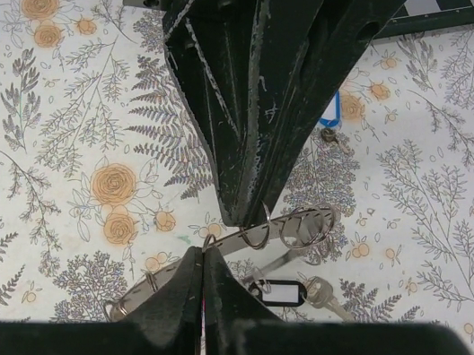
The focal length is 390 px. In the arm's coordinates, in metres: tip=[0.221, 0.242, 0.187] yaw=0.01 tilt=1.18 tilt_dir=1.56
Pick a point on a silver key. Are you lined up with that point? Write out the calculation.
Silver key: at (321, 299)
Going straight down, the gripper lands at: (195, 296)
Error right in the image ~ 0.107 m
Error up in the image ~ -0.003 m
Image right, in the arm's axes = (cos(yaw), sin(yaw)) = (cos(0.01), sin(0.01)) = (1.000, 0.010)
Image up, in the arm's axes = (-sin(yaw), cos(yaw)) = (-0.010, 1.000)
Move = error right * image right + error up * image up = 0.107 * (1.000, 0.010) + (-0.003) * (-0.010, 1.000) = (0.107, -0.002) m
Goal = tip + move = (0.221, 0.242) + (0.107, -0.002) = (0.328, 0.240) m
Distance to move = sqrt(0.107**2 + (-0.002)**2) = 0.107 m
Lined up (within 0.02 m)? 0.107 >= 0.02, so no
